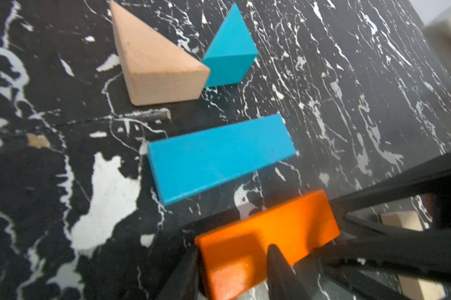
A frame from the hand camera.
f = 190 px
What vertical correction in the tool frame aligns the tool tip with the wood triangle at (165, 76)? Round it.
Approximately 3 inches up.
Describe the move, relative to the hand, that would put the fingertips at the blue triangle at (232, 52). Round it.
You'd move 0 inches left, 3 inches up and 2 inches forward.
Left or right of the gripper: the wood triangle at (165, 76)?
Left, I think.
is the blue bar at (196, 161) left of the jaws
Yep.
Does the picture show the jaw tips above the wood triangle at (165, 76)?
Nope.
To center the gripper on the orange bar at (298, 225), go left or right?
The orange bar at (298, 225)? right.
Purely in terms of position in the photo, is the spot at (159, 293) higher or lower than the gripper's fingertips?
The spot at (159, 293) is lower in the photo.
